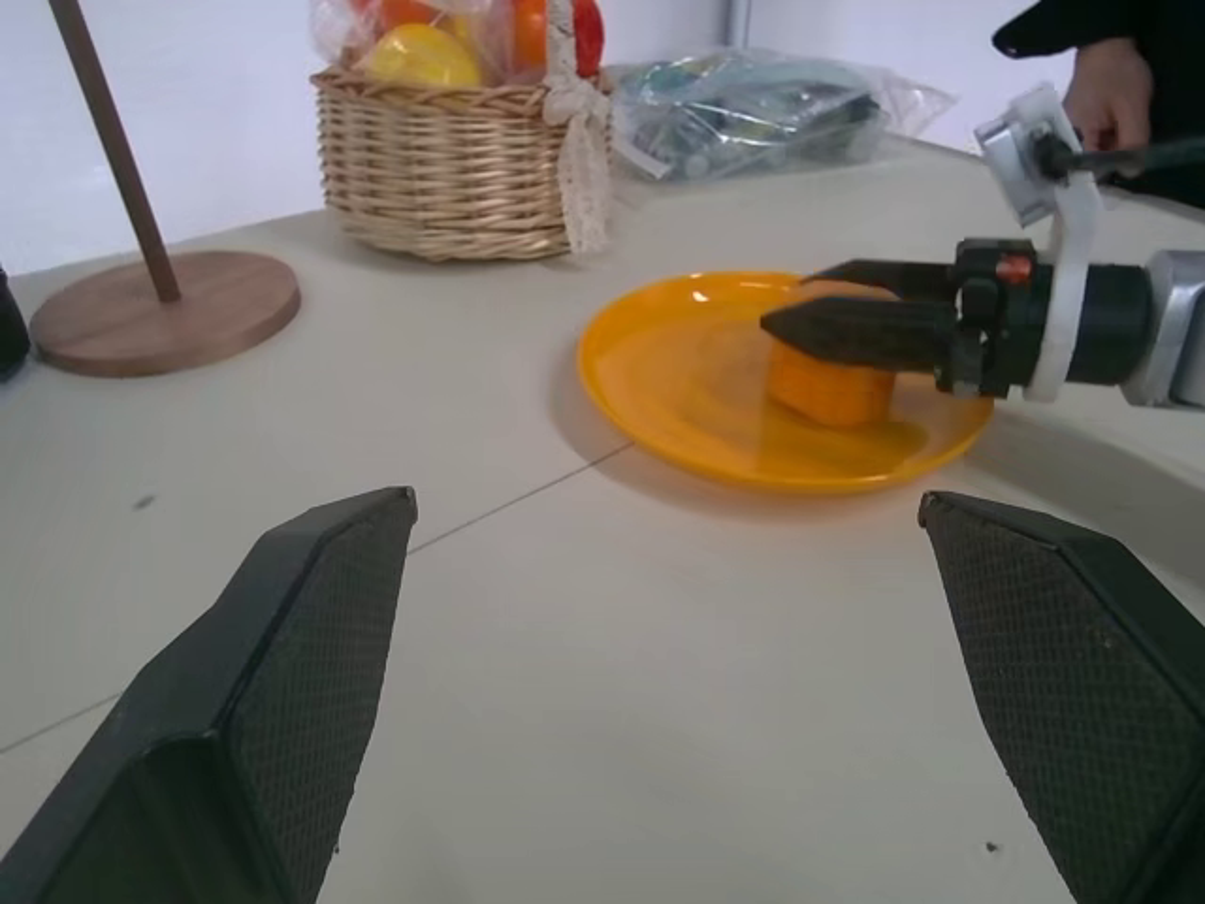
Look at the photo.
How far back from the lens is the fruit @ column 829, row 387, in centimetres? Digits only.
31.4
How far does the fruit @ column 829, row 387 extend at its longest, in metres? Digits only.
0.054
